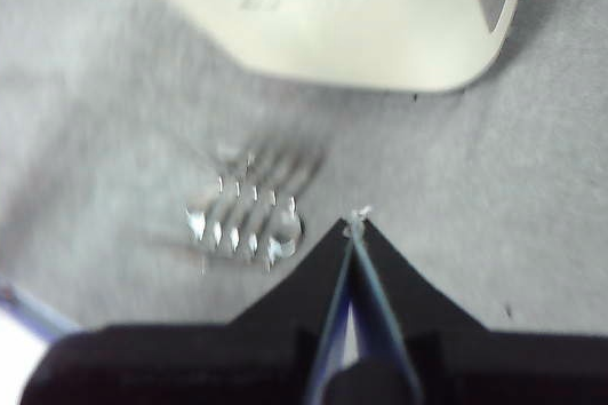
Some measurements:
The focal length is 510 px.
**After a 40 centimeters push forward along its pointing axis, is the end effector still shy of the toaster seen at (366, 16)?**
No

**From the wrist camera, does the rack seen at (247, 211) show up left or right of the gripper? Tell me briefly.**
Hmm, left.

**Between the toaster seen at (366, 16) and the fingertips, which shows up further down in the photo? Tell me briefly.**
The fingertips are further down in the photo.

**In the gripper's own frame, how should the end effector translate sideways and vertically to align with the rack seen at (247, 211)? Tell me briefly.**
Move 9 centimeters left and 14 centimeters down.

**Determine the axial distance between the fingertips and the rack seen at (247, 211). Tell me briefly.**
Around 25 centimeters forward.

